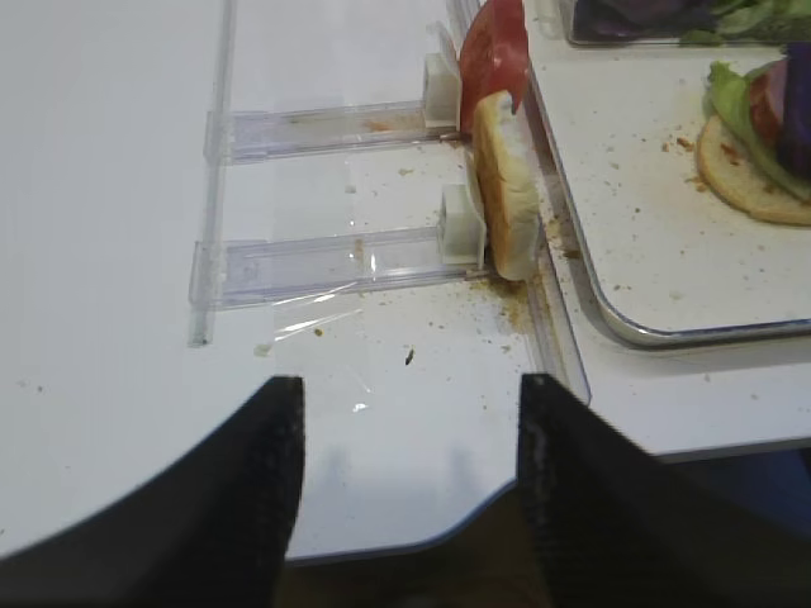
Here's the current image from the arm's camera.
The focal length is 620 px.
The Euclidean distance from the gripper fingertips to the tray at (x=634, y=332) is 20.1cm.
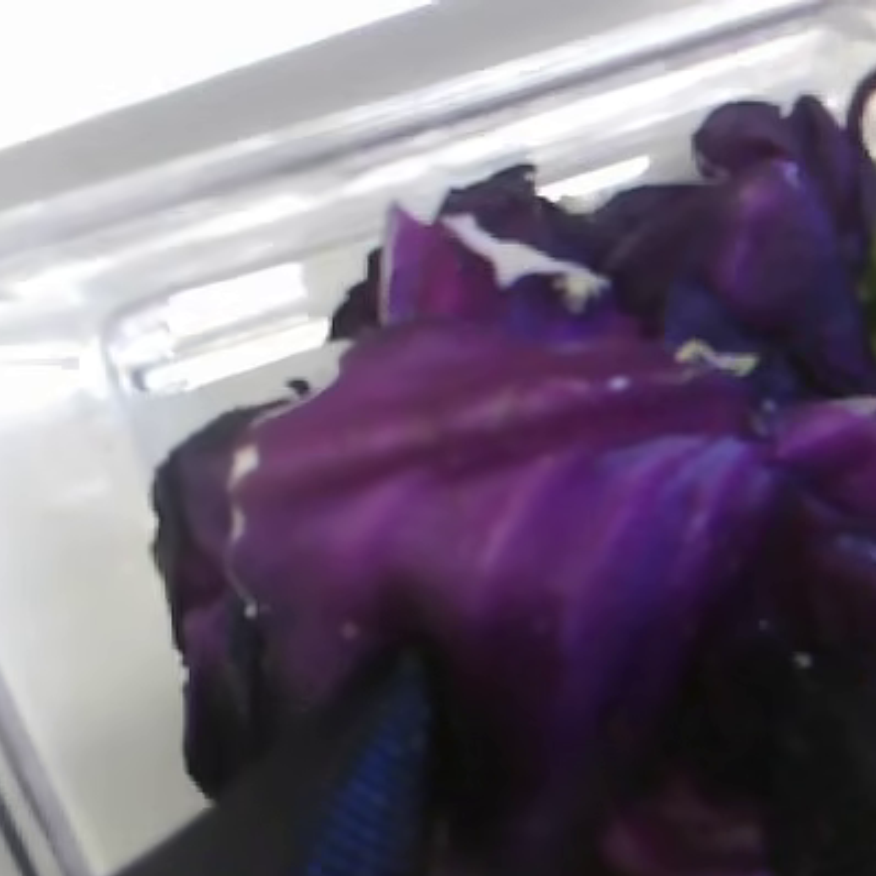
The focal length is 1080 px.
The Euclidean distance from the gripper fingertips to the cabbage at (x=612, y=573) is 2.5cm.
